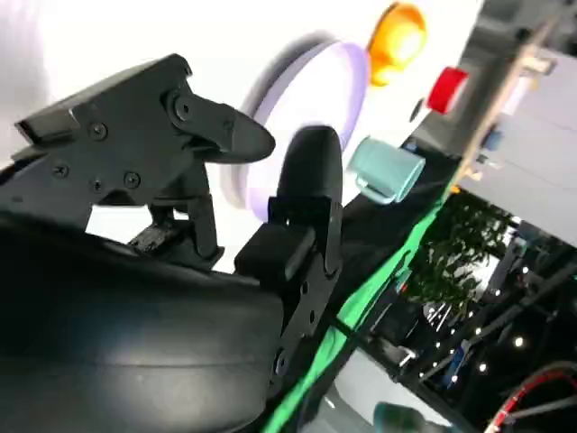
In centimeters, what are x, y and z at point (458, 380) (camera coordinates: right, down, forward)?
(248.3, 234.9, 512.1)

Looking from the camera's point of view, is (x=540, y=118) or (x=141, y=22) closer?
(x=141, y=22)

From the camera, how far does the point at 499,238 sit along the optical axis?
372.9 cm

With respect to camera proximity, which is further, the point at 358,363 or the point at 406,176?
the point at 358,363

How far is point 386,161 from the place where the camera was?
54.9 centimetres

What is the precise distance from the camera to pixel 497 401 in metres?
4.817

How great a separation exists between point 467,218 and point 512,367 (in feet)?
8.609

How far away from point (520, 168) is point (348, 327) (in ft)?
5.548

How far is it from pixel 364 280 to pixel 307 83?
0.739m

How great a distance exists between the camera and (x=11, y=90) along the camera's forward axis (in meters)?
0.155

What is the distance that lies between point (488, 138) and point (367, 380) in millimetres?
1417

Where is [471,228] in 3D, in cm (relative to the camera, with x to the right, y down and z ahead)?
(187.7, 9.0, 361.9)

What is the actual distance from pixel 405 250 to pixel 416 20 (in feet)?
2.726

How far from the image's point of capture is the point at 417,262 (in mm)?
3860

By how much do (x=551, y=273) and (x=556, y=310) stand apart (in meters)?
0.477

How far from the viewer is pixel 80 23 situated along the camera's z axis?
0.532ft

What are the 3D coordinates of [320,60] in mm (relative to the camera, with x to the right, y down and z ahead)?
(30, -150, 331)

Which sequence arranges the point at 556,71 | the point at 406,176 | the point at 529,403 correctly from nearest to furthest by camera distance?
the point at 406,176 → the point at 556,71 → the point at 529,403

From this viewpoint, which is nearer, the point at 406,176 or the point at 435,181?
the point at 406,176

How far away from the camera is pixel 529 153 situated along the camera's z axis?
6.262ft

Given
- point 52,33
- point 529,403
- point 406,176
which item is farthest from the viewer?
point 529,403

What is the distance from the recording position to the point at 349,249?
1.015 m

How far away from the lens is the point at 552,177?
1.941 metres
